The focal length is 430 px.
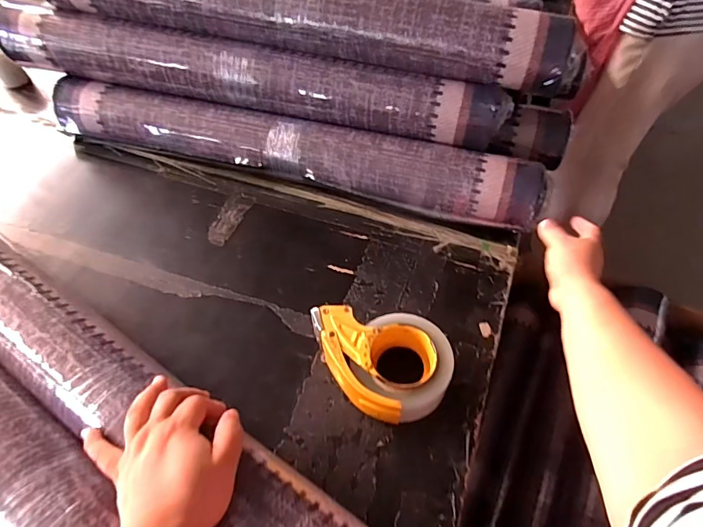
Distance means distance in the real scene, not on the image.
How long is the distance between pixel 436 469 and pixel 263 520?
0.629 feet

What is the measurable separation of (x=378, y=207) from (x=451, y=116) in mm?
171

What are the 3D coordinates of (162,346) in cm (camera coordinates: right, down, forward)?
(-23.1, 10.5, 56.1)

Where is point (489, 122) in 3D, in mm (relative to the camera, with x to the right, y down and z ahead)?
(200, -201, 619)

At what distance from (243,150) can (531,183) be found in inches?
17.18

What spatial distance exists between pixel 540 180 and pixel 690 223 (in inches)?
60.98

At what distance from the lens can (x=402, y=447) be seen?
1.544 feet

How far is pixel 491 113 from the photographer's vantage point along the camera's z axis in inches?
23.90

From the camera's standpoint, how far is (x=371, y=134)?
26.40 inches

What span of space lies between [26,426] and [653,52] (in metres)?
1.273

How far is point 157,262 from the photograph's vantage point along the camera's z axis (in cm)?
65.1

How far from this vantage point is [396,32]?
606mm

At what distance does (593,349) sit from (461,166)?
0.327 m

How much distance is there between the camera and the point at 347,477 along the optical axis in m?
0.456

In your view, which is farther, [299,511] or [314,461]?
[314,461]

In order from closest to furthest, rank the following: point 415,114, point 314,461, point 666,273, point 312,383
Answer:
point 314,461 < point 312,383 < point 415,114 < point 666,273

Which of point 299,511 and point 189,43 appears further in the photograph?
point 189,43

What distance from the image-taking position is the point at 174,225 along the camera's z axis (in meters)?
0.695

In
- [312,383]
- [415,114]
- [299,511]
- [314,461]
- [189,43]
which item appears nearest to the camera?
[299,511]

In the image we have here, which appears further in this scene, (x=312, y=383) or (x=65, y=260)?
(x=65, y=260)

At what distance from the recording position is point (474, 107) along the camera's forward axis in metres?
0.611

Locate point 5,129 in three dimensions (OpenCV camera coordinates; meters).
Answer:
(-0.607, -0.233, 0.860)

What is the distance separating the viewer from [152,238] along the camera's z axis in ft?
2.244
